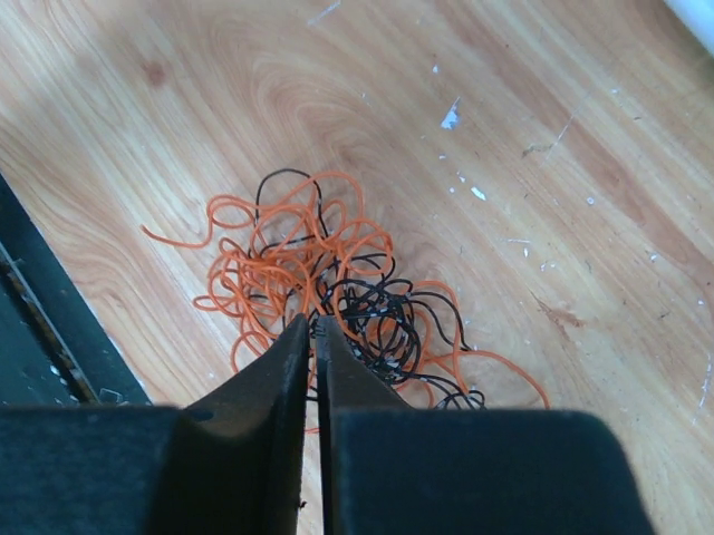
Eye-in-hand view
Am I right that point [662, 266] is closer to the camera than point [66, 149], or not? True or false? true
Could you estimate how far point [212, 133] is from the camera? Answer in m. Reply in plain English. Measured from the camera, point [212, 133] is 0.269m away.
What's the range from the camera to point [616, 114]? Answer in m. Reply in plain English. From where the picture was taken, point [616, 114] is about 0.242m away.
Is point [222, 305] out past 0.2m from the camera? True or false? true
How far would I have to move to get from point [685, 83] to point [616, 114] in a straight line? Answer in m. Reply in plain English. The actual distance between point [685, 83] and point [616, 114] is close to 0.035m.
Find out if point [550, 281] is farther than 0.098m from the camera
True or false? true
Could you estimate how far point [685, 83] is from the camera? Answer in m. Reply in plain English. From the lens, point [685, 83] is about 0.239m away.
